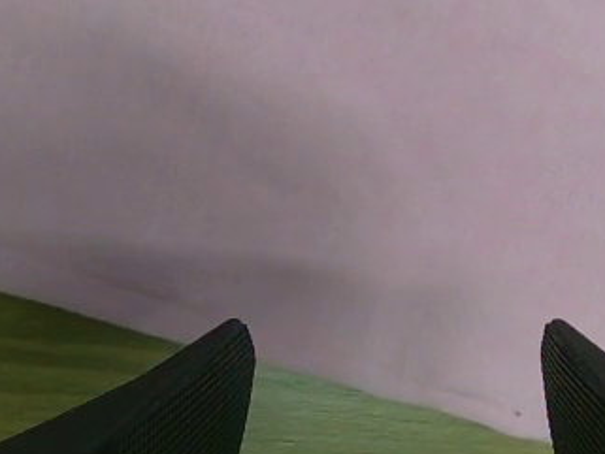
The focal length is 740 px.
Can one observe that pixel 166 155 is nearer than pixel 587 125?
Yes

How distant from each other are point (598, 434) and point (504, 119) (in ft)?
0.36

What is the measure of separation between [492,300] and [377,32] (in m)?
0.08

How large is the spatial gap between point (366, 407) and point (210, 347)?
0.248 feet

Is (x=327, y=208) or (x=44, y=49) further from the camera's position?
(x=327, y=208)

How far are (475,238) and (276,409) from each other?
0.07m

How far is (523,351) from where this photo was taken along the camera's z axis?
0.691ft

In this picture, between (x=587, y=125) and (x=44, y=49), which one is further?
(x=587, y=125)

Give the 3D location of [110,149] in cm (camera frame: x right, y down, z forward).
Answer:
(-3.9, -1.6, 16.0)

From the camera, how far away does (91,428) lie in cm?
9.6

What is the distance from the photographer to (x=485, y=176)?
0.19 meters

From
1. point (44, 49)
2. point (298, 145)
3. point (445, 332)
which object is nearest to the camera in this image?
point (44, 49)

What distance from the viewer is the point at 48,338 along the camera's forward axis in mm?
163

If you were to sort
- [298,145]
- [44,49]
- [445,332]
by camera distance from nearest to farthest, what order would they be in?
[44,49], [298,145], [445,332]

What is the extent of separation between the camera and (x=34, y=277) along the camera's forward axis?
0.16m

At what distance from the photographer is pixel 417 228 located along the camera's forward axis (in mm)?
189

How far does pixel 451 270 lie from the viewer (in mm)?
196

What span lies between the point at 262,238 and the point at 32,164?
0.165ft

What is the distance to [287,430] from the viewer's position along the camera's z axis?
0.616ft

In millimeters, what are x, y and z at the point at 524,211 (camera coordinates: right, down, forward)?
(62, -4, 200)

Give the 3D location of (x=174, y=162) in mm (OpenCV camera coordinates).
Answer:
(-27, -14, 165)

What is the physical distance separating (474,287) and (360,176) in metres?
0.05

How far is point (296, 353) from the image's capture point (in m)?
0.18
